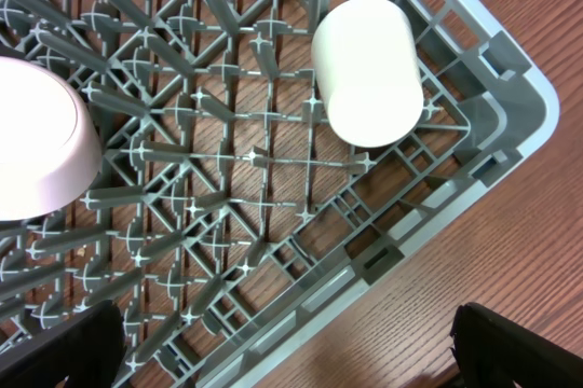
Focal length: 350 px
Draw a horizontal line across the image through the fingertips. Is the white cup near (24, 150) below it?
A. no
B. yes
A.

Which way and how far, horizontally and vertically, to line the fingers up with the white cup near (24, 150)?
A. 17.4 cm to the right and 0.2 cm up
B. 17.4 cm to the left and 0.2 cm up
B.

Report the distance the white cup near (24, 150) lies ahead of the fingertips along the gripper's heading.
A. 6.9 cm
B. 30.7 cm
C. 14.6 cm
C.

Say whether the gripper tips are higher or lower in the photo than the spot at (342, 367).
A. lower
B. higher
B.

